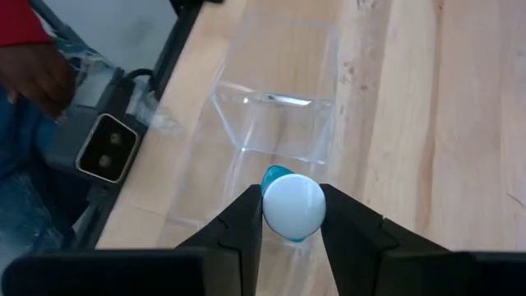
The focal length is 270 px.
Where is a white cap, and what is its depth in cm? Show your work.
Position in the image: (293, 204)
Opposite edges: (272, 183), (316, 228)
Size in the image = √((316 − 272)² + (228 − 183)²) = 63 px
Physical size ≈ 2.2 cm
Distance = focal length × physical size ÷ size in the image = 270 × 2.2 ÷ 63 = 9.4 cm
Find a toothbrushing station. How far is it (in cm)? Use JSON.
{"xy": [275, 136], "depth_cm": 21.5}
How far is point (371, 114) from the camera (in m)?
0.22
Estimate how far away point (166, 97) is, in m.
0.23
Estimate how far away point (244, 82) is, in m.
0.23
